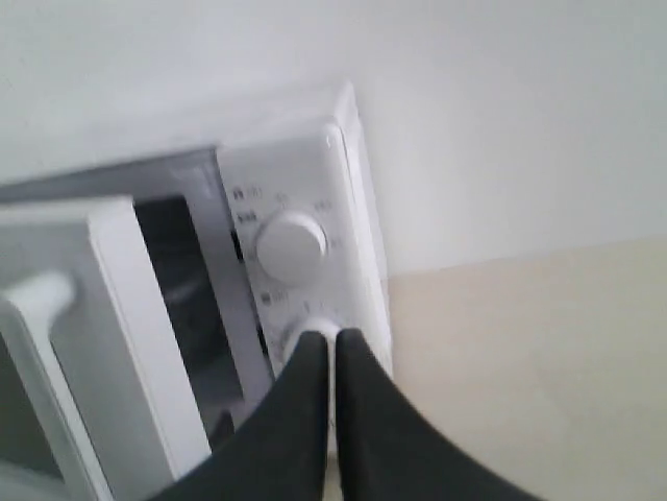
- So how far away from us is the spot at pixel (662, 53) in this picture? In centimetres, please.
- 58.8 cm.
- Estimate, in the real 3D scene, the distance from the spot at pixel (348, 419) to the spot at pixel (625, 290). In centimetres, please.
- 60.0 cm.
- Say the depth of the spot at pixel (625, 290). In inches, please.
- 22.9 in.
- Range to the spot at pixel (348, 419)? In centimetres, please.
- 8.1 cm.
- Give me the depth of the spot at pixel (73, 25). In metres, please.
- 0.628 m.
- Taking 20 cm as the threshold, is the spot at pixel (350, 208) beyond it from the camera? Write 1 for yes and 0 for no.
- 1
